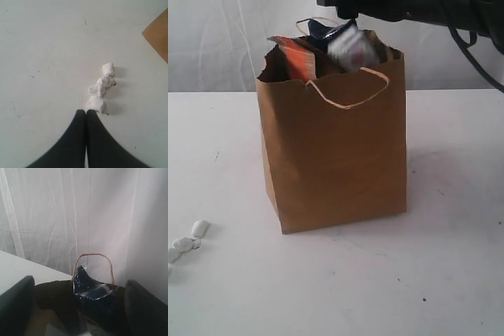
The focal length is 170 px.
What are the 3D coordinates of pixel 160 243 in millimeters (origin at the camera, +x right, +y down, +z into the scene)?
(226, -27, 518)

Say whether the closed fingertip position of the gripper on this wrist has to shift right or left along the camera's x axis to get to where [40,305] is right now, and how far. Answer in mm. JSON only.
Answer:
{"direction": "left", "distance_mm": 61}

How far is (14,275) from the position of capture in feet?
2.161

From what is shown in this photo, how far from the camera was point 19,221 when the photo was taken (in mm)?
844

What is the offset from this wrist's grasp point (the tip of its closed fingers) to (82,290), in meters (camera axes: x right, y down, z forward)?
(0.001, 0.030, 0.139)

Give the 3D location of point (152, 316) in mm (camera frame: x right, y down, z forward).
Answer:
(32, 30, 83)

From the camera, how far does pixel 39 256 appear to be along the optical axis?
892mm

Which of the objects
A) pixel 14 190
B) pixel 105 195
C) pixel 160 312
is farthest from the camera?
pixel 14 190

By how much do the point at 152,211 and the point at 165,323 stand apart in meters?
0.465

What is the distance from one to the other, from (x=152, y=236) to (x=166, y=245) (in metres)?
0.046

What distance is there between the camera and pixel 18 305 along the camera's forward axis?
91 mm

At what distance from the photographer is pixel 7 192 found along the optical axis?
0.784m

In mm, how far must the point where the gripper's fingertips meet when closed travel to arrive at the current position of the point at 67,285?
159

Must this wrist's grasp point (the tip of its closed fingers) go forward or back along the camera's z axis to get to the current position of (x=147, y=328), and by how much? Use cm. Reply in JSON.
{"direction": "back", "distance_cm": 3.5}

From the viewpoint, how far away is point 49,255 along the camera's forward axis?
85.0cm

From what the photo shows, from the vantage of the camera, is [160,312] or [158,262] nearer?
[160,312]

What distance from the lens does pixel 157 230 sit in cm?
50.3

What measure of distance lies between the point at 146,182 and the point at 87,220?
240 millimetres

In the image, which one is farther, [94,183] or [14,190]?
[14,190]

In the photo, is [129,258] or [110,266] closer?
[129,258]

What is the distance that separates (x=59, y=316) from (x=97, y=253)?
0.442 metres

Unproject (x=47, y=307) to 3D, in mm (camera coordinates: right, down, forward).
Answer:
(-53, 79, 250)

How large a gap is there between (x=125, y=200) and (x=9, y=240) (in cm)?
70.1

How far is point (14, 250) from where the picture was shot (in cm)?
97.5

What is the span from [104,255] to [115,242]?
0.259 feet

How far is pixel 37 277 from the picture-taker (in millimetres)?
656

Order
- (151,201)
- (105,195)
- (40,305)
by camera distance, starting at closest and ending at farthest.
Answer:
(40,305)
(151,201)
(105,195)
